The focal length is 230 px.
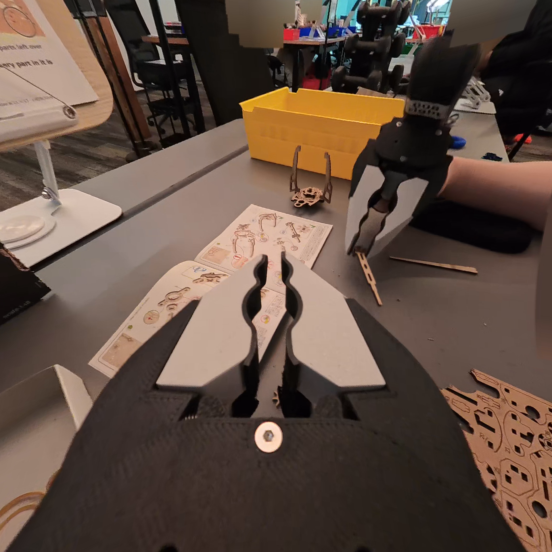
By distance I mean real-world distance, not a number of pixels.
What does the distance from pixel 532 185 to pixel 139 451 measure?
0.472 meters

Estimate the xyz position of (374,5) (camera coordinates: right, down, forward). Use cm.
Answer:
(35.0, -96.5, 82.5)

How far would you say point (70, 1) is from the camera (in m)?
1.531

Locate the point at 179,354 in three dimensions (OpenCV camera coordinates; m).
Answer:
(-0.030, 0.025, 0.073)

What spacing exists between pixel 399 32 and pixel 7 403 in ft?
4.530

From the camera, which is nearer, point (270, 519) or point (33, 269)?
point (270, 519)

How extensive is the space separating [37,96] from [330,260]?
14.46 inches

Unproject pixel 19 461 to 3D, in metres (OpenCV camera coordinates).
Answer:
(-0.177, 0.128, 0.160)

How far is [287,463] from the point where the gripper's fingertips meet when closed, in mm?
118

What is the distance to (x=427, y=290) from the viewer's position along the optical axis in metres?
0.271

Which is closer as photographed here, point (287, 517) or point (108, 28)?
point (287, 517)

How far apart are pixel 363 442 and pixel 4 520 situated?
0.235m

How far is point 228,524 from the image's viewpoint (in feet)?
0.129

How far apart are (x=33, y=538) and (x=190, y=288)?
0.703 feet

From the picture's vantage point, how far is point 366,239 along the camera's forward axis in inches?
13.40

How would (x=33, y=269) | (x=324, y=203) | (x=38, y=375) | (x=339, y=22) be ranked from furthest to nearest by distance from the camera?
1. (x=339, y=22)
2. (x=324, y=203)
3. (x=33, y=269)
4. (x=38, y=375)

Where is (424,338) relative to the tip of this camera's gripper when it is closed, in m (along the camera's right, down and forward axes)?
(0.148, 0.077, 0.077)

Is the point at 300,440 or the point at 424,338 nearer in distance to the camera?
the point at 300,440

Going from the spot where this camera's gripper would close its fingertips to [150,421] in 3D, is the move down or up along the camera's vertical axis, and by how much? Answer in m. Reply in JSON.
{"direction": "down", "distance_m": 0.050}

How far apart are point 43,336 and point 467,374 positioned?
39.8cm

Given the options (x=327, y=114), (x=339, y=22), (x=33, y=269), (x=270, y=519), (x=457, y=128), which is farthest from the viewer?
(x=339, y=22)

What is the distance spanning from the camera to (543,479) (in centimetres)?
15.6

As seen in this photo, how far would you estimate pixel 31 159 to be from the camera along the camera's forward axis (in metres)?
2.242

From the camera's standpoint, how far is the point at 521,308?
0.256 metres

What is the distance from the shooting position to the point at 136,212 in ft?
1.227

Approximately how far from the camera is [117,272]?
28.3cm

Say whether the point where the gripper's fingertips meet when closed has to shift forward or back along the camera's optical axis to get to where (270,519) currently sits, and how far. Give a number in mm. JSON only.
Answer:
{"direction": "back", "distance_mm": 113}
